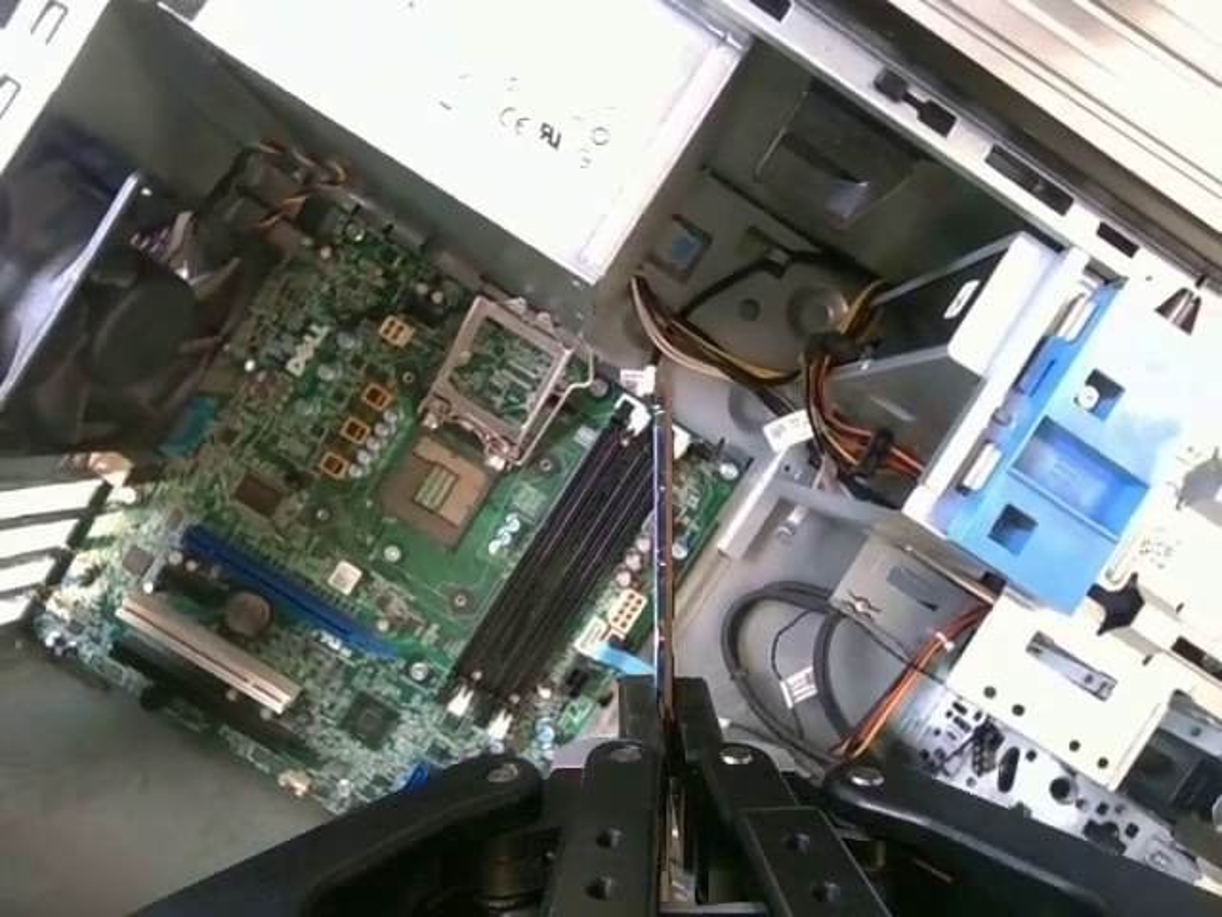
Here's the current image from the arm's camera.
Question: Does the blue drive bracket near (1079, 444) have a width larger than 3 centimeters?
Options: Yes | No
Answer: Yes

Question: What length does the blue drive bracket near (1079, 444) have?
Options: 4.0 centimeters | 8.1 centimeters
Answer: 8.1 centimeters

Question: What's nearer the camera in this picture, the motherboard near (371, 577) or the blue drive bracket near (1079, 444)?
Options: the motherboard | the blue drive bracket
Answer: the blue drive bracket

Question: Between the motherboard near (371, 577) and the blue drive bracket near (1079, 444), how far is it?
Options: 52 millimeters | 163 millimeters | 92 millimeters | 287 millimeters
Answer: 287 millimeters

